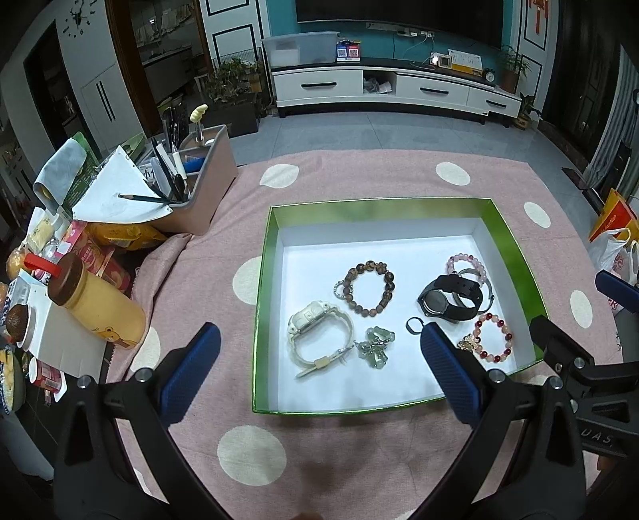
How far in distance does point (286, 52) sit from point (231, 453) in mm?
1801

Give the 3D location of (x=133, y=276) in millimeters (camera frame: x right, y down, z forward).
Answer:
(-301, 37, 311)

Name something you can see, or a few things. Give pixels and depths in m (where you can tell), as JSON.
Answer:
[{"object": "pale green pendant", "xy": [376, 346], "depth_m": 0.224}, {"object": "green-walled tray", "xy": [266, 280], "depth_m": 0.224}, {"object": "pink desk caddy", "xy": [204, 188], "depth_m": 0.329}, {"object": "cream watch", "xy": [320, 332], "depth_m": 0.248}, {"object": "brown bead bracelet", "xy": [368, 288]}, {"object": "yellow bottle", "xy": [96, 304]}]

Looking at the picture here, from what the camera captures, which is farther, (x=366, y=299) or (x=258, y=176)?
(x=258, y=176)

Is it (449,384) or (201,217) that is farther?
(201,217)

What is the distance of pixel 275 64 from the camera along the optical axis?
4.066 ft

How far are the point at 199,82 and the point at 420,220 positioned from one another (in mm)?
3717

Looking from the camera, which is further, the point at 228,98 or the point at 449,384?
the point at 228,98

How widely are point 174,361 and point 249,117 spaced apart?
1666mm

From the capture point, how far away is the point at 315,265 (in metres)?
0.30

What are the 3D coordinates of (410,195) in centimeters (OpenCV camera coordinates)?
(14.5, -9.2, 36.5)

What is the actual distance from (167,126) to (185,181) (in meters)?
0.11

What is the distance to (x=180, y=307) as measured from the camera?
27.3 centimetres

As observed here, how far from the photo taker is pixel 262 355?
183mm

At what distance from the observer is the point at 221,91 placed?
4.540 feet

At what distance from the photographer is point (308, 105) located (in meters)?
1.52

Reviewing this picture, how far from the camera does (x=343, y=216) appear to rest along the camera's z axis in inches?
10.84

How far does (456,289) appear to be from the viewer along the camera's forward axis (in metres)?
0.20
